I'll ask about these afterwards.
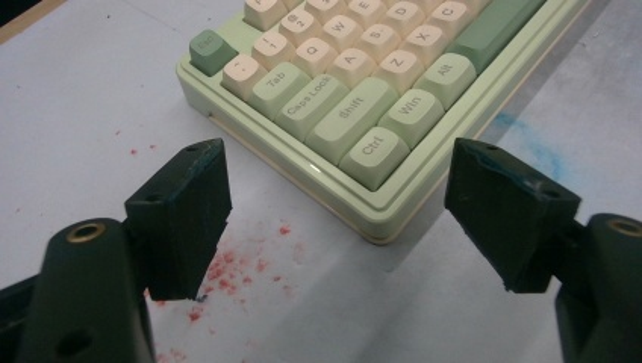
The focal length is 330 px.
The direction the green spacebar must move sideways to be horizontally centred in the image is left.
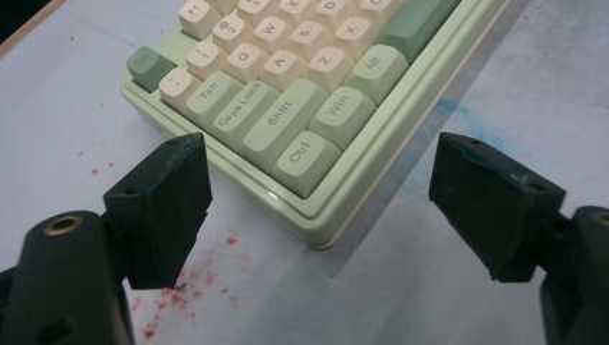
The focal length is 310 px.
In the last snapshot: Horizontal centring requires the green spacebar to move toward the left.
